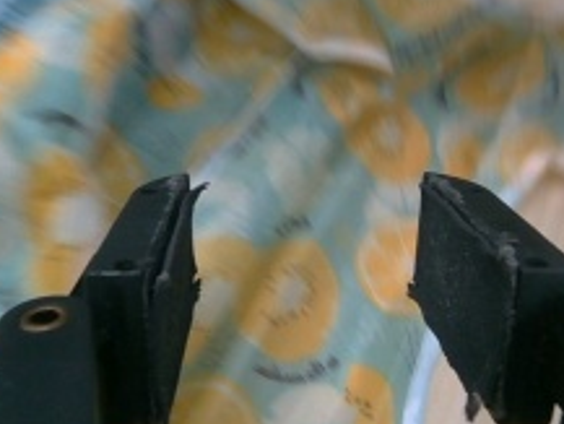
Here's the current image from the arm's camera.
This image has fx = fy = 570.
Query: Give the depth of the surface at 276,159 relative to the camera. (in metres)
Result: The camera is 0.255 m from the surface at 276,159.
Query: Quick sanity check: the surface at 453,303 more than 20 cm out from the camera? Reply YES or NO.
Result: NO.
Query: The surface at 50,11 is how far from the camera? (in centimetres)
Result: The depth is 24.5 cm.
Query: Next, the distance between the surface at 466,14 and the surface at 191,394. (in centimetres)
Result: 25.5 cm or so.
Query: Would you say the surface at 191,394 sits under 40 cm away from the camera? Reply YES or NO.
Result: YES.
